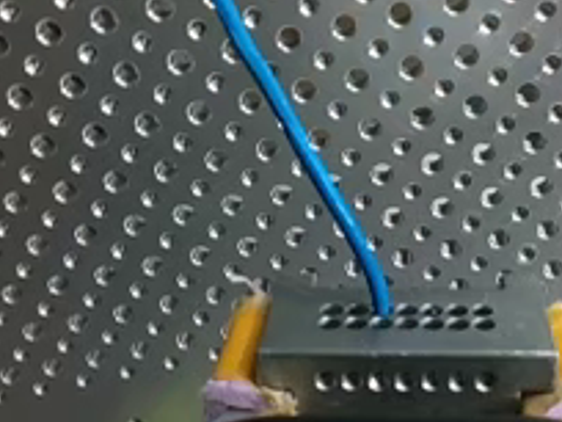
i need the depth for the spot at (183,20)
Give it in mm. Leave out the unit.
294
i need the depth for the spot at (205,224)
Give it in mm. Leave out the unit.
336
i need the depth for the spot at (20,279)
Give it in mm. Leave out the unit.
357
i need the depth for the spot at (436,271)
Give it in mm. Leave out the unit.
339
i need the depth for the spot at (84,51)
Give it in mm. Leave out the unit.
306
